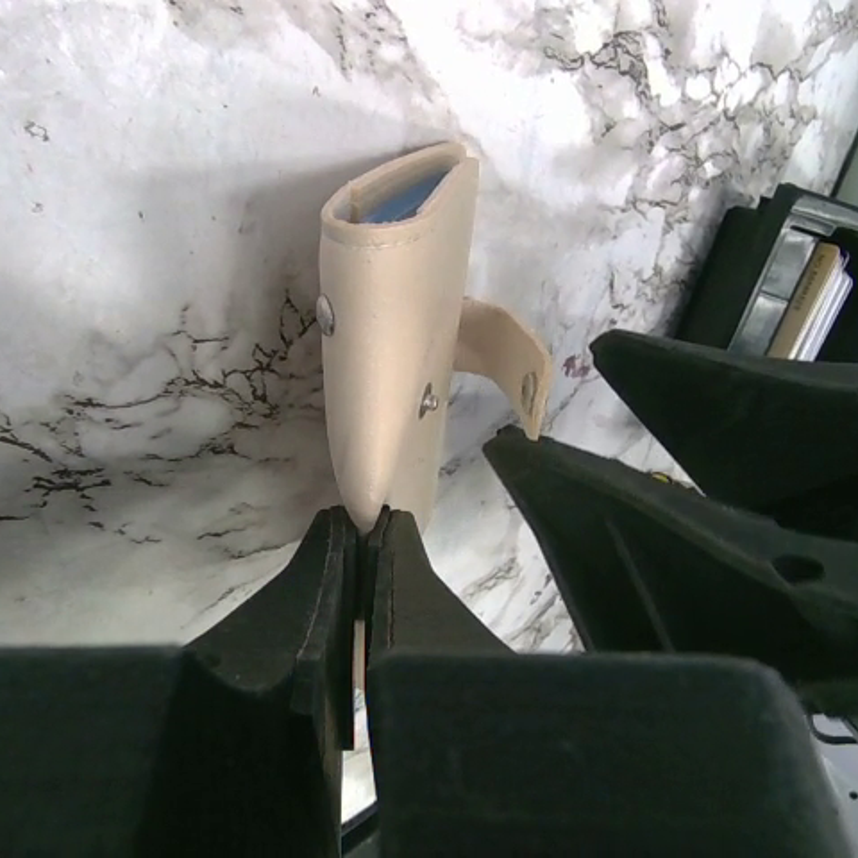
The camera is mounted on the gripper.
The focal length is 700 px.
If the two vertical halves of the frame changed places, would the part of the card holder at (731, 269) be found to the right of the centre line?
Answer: No.
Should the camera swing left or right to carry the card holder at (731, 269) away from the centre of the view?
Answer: Left.
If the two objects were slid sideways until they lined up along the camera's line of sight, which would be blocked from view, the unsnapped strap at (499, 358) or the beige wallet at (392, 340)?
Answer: The unsnapped strap.
